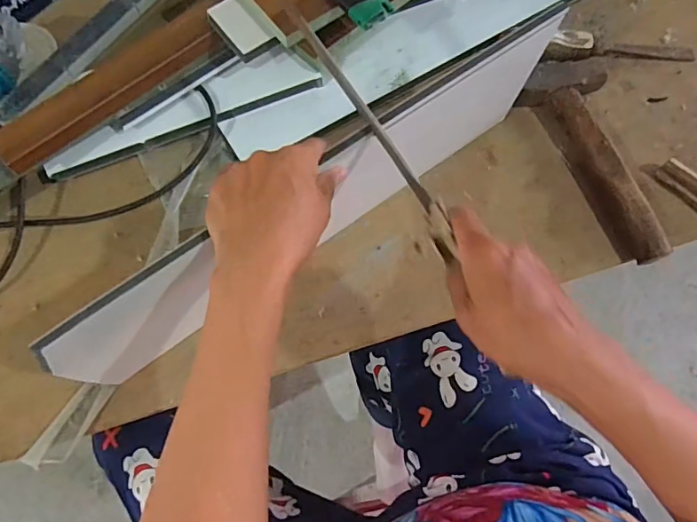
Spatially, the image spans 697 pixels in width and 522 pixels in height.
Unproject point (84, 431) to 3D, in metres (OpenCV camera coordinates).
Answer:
(-0.239, 0.154, 0.449)

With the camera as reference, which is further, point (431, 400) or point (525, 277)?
point (431, 400)

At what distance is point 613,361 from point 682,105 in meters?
0.427

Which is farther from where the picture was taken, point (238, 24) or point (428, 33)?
point (428, 33)

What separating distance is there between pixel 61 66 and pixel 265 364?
449 millimetres

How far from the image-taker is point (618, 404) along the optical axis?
280mm

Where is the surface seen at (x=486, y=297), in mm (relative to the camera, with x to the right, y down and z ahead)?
(83, 22, 306)

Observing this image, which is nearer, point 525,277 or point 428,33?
point 525,277

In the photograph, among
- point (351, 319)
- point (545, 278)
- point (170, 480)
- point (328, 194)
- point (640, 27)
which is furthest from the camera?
point (640, 27)

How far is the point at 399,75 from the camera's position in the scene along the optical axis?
563 millimetres

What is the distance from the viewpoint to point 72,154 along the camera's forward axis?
0.515 metres

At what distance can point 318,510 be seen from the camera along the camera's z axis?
50.2 cm

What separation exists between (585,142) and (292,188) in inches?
14.31

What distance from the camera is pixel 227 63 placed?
0.531m

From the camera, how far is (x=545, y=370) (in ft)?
0.947

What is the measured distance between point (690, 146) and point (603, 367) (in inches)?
15.70

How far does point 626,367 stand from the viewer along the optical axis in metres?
0.290

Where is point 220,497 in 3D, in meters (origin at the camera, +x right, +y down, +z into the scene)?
(-0.071, 0.131, 0.279)

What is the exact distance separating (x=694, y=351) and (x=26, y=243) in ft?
3.869

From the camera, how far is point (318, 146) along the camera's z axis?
14.14 inches

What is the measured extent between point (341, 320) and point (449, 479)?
17.0cm

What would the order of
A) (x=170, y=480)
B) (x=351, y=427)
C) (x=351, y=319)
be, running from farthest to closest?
(x=351, y=427)
(x=351, y=319)
(x=170, y=480)

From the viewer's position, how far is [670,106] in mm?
570
